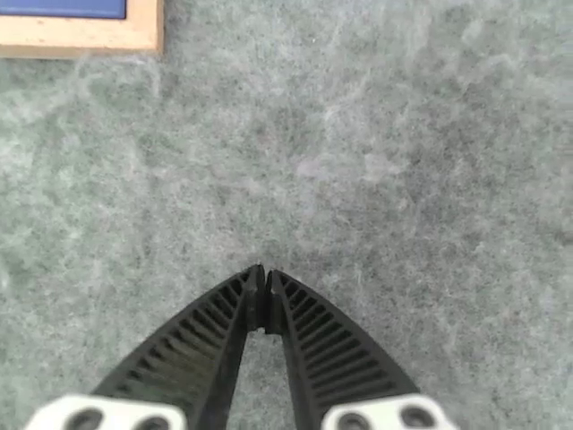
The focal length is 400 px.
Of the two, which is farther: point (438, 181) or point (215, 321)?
point (438, 181)

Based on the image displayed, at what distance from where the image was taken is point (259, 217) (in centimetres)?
13.7

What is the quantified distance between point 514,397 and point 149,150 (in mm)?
151

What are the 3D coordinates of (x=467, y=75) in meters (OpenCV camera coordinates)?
(0.064, -0.052, 0.150)

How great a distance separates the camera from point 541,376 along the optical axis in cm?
14.3

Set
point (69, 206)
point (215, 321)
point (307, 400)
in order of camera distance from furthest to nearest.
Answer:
point (69, 206), point (215, 321), point (307, 400)

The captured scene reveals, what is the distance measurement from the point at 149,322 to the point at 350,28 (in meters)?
0.123

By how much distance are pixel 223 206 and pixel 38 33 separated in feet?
0.258

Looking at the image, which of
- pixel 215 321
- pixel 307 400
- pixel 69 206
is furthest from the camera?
pixel 69 206

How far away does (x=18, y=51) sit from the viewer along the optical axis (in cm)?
12.9

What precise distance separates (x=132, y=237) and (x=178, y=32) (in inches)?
2.83

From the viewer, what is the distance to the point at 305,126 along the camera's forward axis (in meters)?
0.142

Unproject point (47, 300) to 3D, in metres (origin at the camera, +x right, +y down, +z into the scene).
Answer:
(-0.077, 0.026, 0.127)

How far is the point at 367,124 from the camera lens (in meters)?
0.144

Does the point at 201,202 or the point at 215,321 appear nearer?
the point at 215,321

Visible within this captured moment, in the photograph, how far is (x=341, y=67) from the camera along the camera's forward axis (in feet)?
0.476

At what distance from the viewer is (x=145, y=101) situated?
136mm

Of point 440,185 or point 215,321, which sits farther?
point 440,185

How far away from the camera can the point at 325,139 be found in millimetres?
142

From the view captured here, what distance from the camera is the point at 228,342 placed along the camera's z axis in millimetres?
96

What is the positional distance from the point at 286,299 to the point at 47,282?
77mm

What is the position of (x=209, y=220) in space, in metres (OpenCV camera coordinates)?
(-0.028, 0.002, 0.135)

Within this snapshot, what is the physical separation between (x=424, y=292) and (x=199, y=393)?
8.9 centimetres
